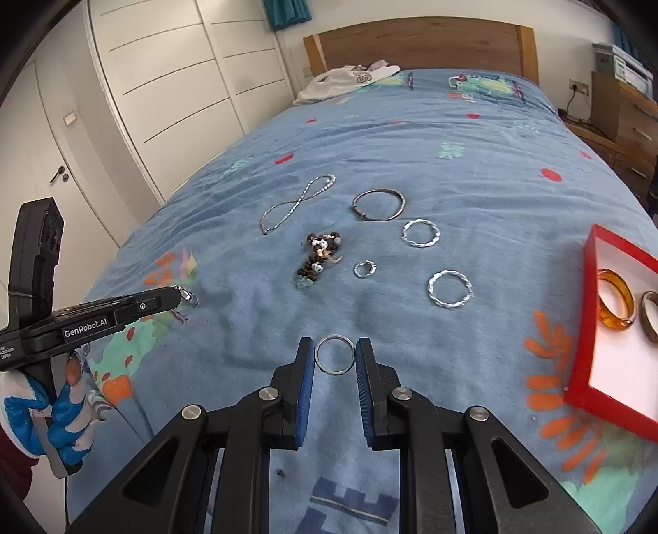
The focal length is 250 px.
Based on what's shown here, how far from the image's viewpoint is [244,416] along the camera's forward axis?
64mm

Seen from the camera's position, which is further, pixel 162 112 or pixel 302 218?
pixel 162 112

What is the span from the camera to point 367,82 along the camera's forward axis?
3.349ft

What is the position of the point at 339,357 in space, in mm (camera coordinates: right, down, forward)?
(4, 63, 199)

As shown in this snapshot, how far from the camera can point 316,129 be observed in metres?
0.638

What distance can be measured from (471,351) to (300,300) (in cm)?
16.3

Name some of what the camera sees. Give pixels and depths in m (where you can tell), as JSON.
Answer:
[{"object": "bead bracelet", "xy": [318, 259]}, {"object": "blue bed", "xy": [473, 173], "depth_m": 0.329}, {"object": "amber bangle", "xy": [615, 304]}, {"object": "ring", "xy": [335, 354]}, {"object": "red tray", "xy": [589, 329]}]

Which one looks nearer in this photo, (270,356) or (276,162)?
(270,356)

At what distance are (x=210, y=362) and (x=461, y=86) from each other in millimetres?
1371

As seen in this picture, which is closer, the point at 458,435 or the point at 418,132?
the point at 458,435

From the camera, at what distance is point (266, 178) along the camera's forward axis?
17.99 inches

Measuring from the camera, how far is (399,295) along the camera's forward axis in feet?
0.722

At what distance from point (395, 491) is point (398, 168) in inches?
16.24

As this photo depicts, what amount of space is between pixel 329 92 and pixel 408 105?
0.642 m

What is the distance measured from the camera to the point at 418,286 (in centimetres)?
22.1

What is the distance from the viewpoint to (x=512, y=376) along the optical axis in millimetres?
146

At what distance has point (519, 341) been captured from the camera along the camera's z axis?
160 millimetres

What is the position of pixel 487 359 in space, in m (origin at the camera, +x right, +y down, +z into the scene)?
(0.116, 0.060, 0.160)
